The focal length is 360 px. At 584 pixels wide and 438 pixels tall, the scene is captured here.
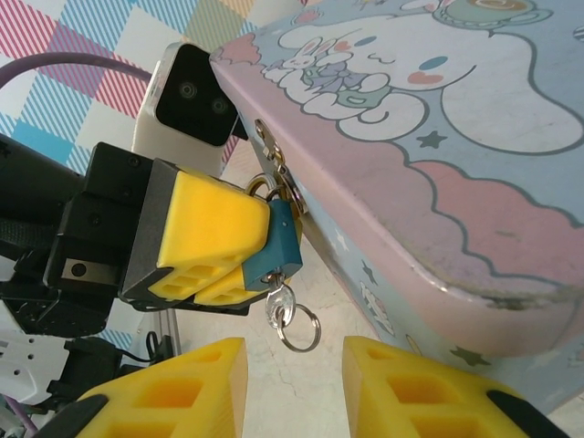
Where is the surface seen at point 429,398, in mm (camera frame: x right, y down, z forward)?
(28, 36, 71)

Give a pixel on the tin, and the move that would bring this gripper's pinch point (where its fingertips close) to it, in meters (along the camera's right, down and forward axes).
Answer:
(438, 137), offset (0.030, -0.052, -0.019)

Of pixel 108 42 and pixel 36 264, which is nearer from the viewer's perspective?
pixel 36 264

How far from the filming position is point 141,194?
6.53 inches

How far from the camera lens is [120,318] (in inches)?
30.01

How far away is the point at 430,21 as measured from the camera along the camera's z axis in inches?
4.25

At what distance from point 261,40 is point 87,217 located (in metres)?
0.105

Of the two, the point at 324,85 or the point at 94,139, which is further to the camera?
the point at 94,139

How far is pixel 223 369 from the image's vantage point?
7.3 cm

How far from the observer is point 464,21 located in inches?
3.97

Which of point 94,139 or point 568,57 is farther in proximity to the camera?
point 94,139

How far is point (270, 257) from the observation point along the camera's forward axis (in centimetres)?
11.6

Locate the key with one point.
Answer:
(276, 306)

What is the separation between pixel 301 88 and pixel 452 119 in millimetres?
47

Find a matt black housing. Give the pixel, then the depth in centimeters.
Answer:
(100,246), 16.2 centimeters

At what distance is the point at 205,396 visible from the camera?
0.064 m

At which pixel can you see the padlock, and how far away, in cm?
[281, 239], 11.5 cm

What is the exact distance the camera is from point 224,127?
0.191m

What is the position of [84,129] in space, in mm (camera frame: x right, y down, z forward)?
(-361, -162, 632)

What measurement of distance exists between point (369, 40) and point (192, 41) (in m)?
0.637

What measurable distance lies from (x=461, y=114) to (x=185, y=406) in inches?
3.29
